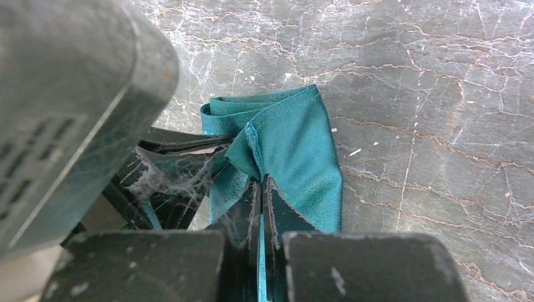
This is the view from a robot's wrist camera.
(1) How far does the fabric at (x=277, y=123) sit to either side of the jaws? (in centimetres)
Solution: right by 0.8
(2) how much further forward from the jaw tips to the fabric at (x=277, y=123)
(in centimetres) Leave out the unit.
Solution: 2.5
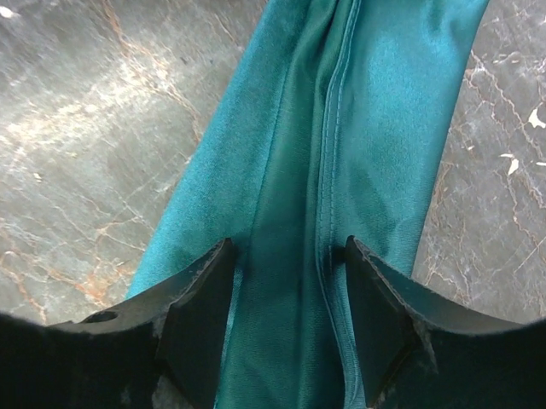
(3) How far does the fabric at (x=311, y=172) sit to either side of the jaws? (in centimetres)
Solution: right by 0.9
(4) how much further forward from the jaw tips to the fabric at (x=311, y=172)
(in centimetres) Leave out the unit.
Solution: 2.5
